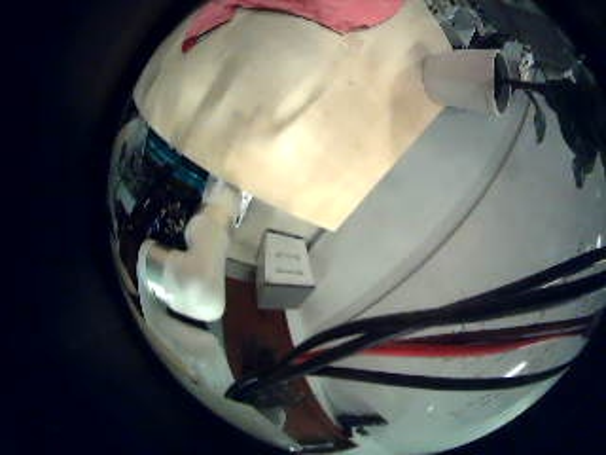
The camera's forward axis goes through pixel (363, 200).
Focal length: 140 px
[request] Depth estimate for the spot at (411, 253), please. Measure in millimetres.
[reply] 713
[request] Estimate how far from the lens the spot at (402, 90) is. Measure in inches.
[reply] 12.4
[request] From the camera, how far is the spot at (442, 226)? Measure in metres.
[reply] 0.666
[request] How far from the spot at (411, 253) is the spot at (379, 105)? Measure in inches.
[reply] 27.2
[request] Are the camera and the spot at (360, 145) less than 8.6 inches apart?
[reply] No
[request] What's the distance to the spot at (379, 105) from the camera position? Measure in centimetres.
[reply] 31.9
